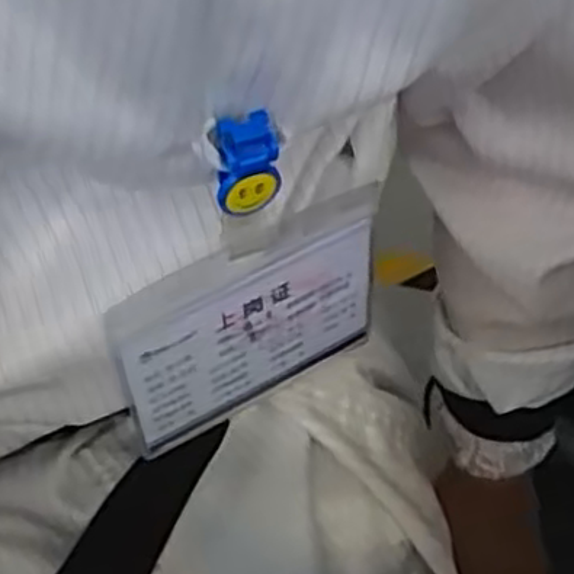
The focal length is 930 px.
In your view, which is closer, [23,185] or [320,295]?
[23,185]

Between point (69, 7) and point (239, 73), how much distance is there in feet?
0.150

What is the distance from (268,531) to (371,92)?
190 millimetres

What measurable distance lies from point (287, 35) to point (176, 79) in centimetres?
3.0

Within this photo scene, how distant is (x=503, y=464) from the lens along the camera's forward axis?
1.620 ft

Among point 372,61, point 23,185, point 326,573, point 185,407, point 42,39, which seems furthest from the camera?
point 326,573

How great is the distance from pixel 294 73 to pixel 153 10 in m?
0.041

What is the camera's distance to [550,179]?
0.368 m

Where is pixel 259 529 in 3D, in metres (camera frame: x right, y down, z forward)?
(-0.011, 0.096, 0.366)

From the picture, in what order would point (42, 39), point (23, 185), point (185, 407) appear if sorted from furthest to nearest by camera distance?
point (185, 407)
point (23, 185)
point (42, 39)

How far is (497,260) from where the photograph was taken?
0.407 meters

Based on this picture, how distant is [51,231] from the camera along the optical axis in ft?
0.962

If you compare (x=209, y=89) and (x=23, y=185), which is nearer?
(x=209, y=89)

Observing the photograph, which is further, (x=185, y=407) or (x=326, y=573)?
(x=326, y=573)

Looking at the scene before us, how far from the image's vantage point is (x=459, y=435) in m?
0.504

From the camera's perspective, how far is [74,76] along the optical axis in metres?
0.228

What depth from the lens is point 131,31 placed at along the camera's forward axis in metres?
0.226

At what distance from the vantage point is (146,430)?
0.314m

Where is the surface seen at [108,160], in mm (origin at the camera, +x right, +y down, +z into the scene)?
(-47, -33, 246)

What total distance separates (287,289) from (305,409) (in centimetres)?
8.2

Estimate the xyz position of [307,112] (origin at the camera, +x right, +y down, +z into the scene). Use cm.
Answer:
(0.5, -4.7, 25.3)

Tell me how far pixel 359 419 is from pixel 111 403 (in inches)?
4.63

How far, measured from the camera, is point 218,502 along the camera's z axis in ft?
1.210
